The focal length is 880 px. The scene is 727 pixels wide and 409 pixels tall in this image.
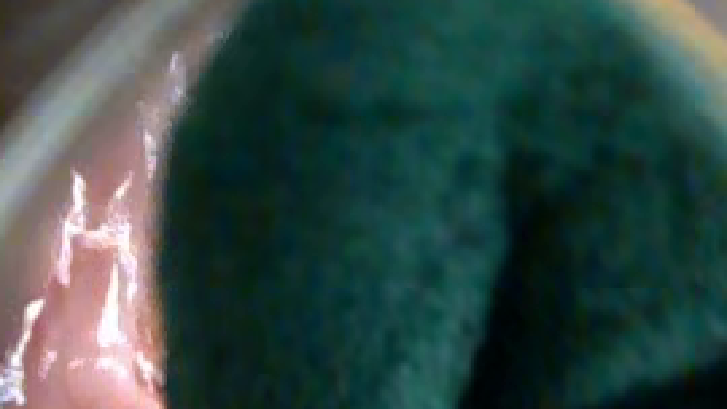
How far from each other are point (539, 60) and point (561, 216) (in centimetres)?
1.8

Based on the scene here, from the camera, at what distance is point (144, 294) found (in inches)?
3.85

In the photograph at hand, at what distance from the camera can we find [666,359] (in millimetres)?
102

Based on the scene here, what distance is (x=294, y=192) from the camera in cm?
9.5

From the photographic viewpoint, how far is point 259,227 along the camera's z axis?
0.10 meters

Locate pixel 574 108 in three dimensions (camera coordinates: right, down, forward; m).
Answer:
(0.024, -0.011, 0.101)

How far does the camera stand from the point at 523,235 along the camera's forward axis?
0.10 m

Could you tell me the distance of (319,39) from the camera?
0.10m

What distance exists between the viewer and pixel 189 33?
0.307 ft

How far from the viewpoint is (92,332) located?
0.10 m

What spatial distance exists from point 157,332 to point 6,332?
18 mm

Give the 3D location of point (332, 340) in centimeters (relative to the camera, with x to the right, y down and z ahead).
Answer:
(-0.3, 1.4, 9.0)

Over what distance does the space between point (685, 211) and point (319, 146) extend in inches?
1.70

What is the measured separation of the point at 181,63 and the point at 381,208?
0.03 m

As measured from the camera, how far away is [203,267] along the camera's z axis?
0.10 metres

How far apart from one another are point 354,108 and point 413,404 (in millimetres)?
32

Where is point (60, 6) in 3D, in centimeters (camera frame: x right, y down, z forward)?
(-2.7, -1.8, 7.9)
